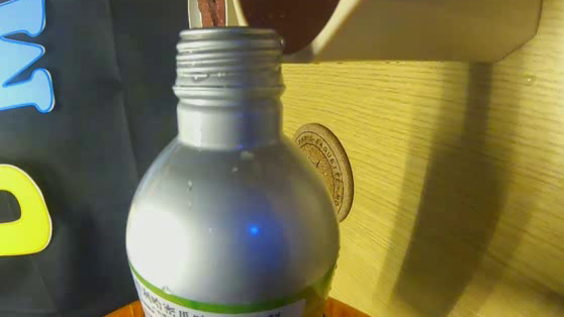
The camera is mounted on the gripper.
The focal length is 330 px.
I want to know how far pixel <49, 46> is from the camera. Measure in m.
0.56 m
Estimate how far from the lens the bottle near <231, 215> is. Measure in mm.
75 mm
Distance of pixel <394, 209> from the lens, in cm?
23 cm
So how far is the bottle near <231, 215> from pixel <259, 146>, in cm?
2 cm
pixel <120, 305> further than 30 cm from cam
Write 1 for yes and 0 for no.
1
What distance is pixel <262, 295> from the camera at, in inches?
3 in
